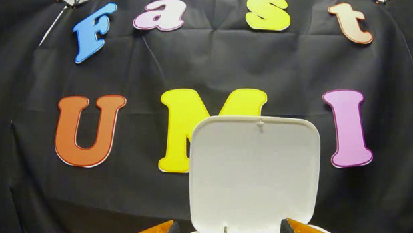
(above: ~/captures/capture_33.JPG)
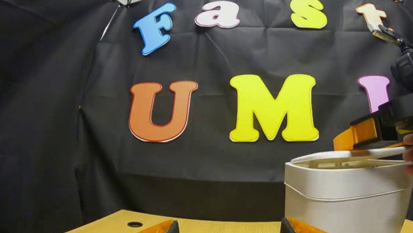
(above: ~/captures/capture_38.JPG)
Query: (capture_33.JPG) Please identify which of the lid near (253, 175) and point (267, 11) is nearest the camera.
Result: the lid near (253, 175)
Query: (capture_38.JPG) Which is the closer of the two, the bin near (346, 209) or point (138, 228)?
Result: the bin near (346, 209)
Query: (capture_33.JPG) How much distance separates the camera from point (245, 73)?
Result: 707 millimeters
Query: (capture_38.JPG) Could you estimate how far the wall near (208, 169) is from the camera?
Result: 748 millimeters
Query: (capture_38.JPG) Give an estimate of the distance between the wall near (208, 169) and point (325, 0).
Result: 1105 millimeters
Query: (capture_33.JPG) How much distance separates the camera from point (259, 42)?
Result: 735 millimeters
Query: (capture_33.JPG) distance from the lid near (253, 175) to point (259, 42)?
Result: 634 millimeters
